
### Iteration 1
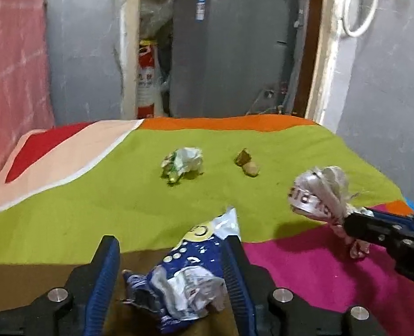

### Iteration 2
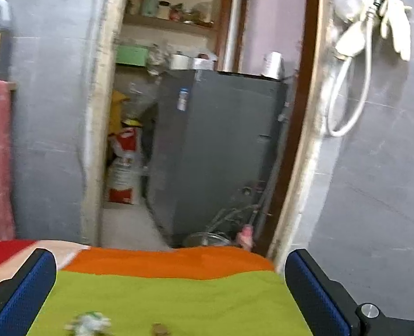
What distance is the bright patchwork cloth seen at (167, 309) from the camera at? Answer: 0.293 meters
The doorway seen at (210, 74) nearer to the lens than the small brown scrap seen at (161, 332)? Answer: no
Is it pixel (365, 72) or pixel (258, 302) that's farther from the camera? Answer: pixel (365, 72)
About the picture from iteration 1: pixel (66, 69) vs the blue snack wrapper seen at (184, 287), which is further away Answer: pixel (66, 69)
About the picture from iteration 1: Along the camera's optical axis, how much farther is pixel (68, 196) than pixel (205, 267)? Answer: 0.059 meters
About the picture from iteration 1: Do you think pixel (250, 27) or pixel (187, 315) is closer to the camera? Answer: pixel (187, 315)
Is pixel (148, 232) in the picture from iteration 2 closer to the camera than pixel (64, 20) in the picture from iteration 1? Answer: no
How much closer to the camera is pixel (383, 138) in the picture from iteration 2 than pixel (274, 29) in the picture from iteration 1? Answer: 0.406 meters
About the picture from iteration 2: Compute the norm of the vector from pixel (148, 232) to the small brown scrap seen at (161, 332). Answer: 1.180 meters
